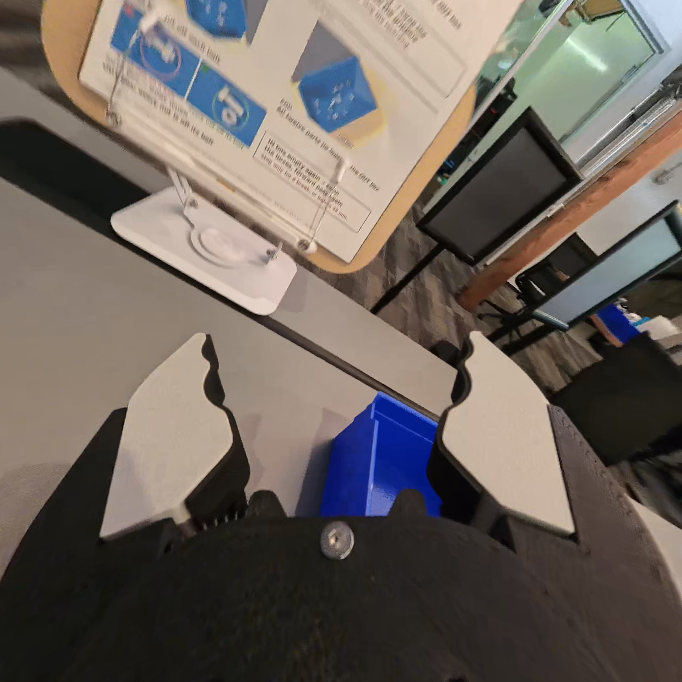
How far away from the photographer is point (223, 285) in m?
0.39

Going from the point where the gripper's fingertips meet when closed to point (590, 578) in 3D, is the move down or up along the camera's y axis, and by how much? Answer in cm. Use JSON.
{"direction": "down", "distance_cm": 4.7}

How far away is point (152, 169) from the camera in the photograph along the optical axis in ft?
1.48

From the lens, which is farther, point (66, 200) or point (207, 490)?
point (66, 200)

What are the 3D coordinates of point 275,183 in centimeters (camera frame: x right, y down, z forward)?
(-6.6, -16.0, 28.9)

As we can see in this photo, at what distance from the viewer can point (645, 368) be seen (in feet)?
3.15

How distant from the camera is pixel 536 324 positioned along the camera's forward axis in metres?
4.06

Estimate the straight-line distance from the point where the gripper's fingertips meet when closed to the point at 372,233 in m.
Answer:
0.21

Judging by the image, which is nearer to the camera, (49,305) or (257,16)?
(257,16)

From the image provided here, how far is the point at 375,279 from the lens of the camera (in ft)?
7.47

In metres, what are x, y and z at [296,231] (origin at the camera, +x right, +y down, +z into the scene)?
(-0.047, -0.115, 0.301)

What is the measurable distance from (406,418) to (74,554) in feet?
0.97

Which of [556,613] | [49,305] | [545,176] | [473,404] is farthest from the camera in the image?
[545,176]

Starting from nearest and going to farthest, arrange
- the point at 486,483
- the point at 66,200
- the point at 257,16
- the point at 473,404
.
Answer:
the point at 486,483, the point at 473,404, the point at 257,16, the point at 66,200

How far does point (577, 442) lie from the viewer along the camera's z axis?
7.2cm

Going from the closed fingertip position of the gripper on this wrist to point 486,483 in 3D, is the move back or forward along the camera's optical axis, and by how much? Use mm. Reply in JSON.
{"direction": "back", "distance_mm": 82}

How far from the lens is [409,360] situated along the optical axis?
0.56m

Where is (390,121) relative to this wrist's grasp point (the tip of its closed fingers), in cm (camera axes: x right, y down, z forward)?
(4.9, -20.5, 13.0)

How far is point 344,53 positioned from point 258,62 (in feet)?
0.25

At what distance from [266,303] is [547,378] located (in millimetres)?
3825

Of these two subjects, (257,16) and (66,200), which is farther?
(66,200)

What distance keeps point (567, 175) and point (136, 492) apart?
0.94m

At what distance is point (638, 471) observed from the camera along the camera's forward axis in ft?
10.63

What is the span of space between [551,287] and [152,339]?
362.4cm

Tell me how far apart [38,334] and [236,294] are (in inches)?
7.80

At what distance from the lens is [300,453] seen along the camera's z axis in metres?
0.32

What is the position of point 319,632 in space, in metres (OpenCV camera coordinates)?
(-0.003, 0.041, 0.040)
